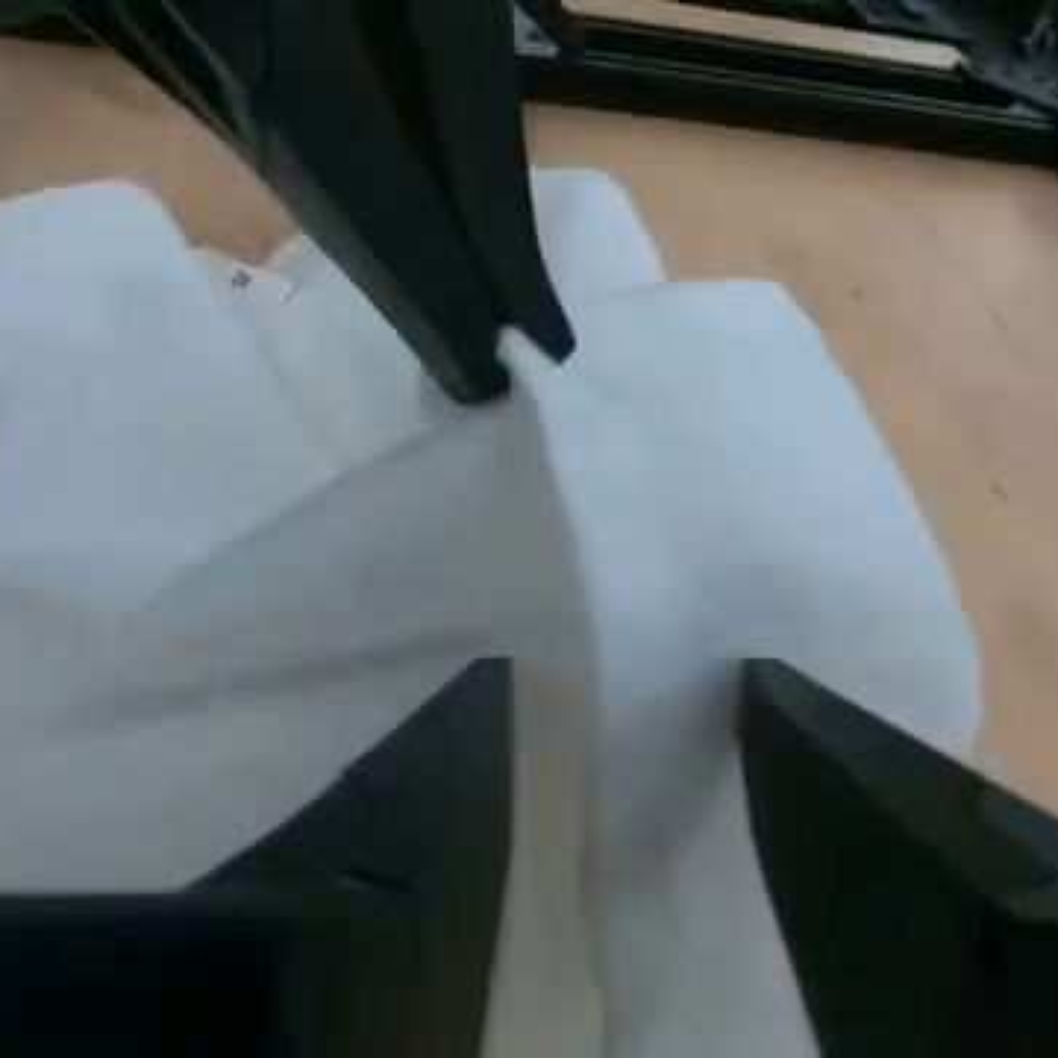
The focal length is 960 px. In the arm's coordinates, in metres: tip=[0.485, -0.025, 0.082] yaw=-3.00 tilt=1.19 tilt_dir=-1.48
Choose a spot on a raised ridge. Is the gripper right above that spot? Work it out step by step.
Raised ridge: at (551, 418)
Going straight down, the gripper lands at: (629, 694)
Gap right in the picture ≈ -0.012 m
Gap up in the picture ≈ 0.018 m
Picture right, in the arm's axes = (cos(yaw), sin(yaw)) = (cos(-3.00), sin(-3.00)) = (-0.990, -0.141)
Picture up, in the arm's axes = (-sin(yaw), cos(yaw)) = (0.141, -0.990)
Move = gap right * picture right + gap up * picture up = -0.012 * (-0.990, -0.141) + 0.018 * (0.141, -0.990) = (0.014, -0.016) m
Goal = tip + move = (0.485, -0.025) + (0.014, -0.016) = (0.499, -0.041) m
Distance to move = sqrt(0.014^2 + (-0.016)^2) = 0.021 m
Lined up (within 0.02 m)? 0.021 >= 0.02, so no
